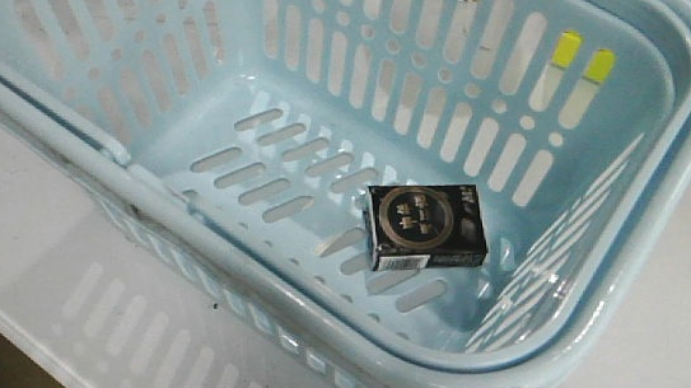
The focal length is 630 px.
Measure the width of the small black pack from the image. Answer in a sentence. -> The span of the small black pack from edge to edge is 7.5 cm.
How far away from the viewer does the small black pack sit? Answer in a sentence. -> The distance from the camera to the small black pack is 40.0 cm.
